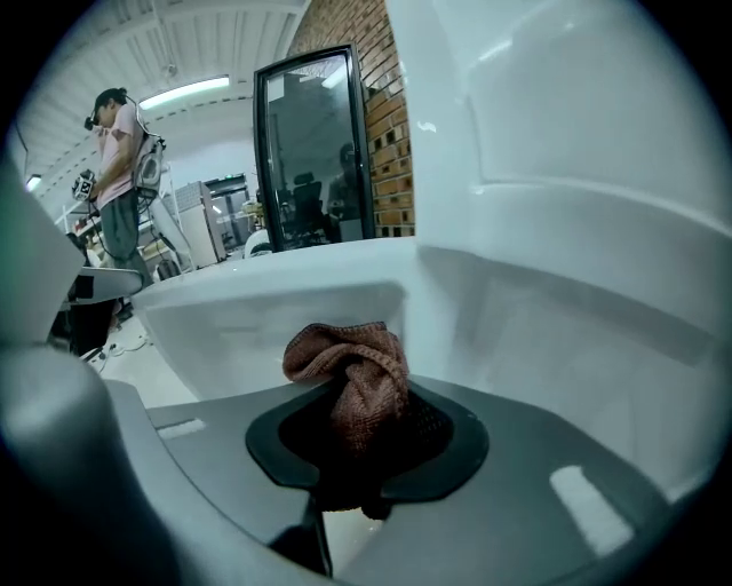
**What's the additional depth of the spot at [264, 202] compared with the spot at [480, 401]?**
The depth gap between the spot at [480, 401] and the farther spot at [264, 202] is 435 mm.

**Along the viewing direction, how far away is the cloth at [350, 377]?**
From the viewpoint of this photo, the cloth at [350, 377] is 93 mm away.

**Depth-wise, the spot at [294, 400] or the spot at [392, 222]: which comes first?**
Weighing the spot at [294, 400] against the spot at [392, 222] for camera distance, the nearer is the spot at [294, 400].

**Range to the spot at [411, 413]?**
The spot at [411, 413] is at a depth of 77 mm.

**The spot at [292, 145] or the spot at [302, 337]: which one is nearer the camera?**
Between the spot at [302, 337] and the spot at [292, 145], the nearer to the camera turns out to be the spot at [302, 337].

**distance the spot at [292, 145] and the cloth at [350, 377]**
A string stretched from the spot at [292, 145] to the cloth at [350, 377] would measure 662 mm.

